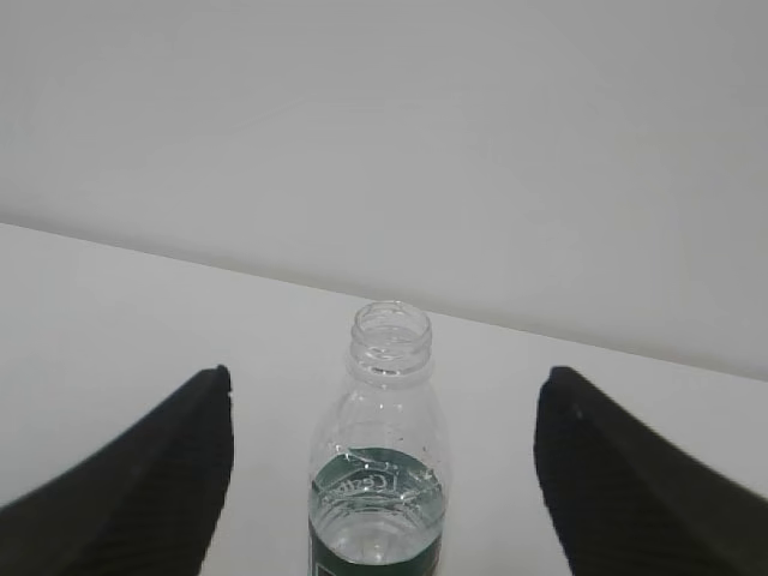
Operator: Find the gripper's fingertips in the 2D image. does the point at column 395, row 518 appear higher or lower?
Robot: lower
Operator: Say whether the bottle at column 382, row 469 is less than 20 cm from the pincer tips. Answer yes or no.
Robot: yes
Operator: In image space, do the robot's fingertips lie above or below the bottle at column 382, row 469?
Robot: above
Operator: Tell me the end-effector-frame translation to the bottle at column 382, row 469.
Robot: right by 0.1 cm, then down by 9.6 cm, then forward by 7.9 cm
